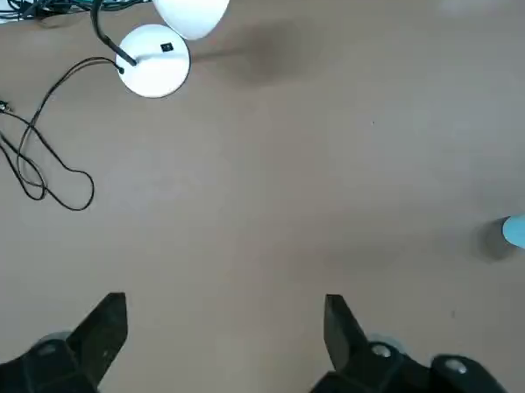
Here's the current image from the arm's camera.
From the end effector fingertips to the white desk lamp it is 33.3 cm.
